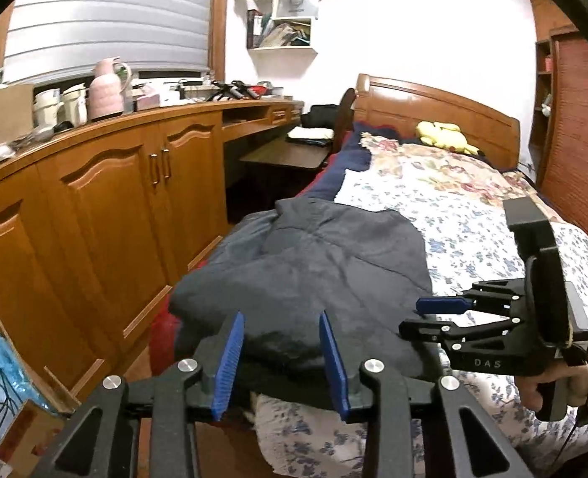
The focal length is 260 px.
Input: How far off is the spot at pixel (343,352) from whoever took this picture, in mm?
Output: 83 mm
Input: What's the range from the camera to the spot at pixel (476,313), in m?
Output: 0.30 m
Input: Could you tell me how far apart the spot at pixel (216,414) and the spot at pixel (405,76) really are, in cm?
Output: 217 cm
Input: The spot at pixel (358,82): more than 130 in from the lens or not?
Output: no
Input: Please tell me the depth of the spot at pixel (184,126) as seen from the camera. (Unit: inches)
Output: 29 in
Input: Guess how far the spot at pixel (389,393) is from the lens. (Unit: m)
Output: 0.06 m
